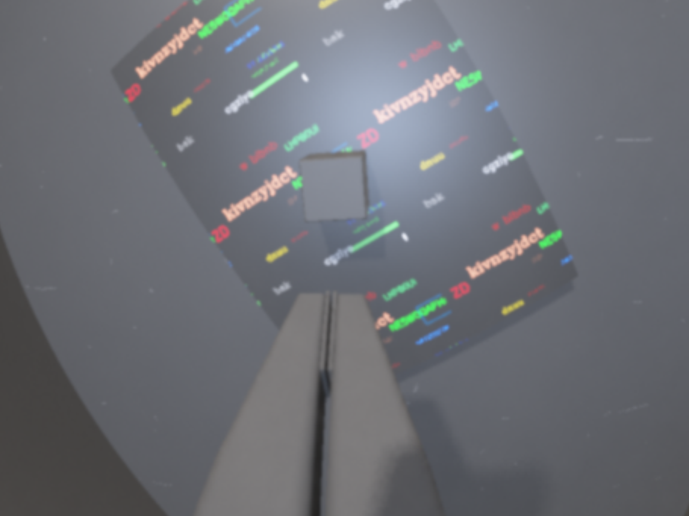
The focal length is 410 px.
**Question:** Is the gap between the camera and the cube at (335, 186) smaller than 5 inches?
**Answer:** Nope

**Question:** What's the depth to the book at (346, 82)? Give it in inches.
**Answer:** Around 6.7 inches

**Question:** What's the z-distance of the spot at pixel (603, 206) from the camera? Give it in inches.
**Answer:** Around 7.4 inches

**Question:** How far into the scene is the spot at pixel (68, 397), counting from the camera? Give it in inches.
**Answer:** Around 49.7 inches

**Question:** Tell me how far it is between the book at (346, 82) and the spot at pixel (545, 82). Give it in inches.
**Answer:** Around 3.9 inches

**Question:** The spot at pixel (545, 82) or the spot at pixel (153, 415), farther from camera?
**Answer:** The spot at pixel (153, 415)

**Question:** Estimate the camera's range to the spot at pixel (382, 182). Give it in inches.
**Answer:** Around 7.3 inches

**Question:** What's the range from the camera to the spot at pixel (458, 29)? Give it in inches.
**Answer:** Around 6.6 inches

